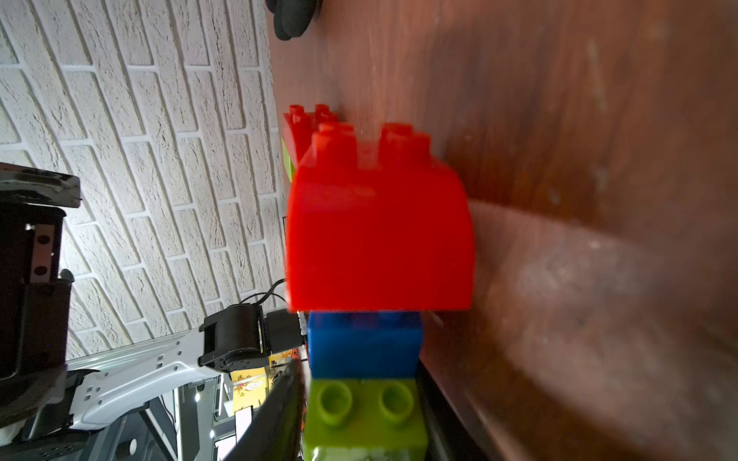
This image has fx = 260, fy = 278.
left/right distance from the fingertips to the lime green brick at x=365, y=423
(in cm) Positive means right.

+0.2

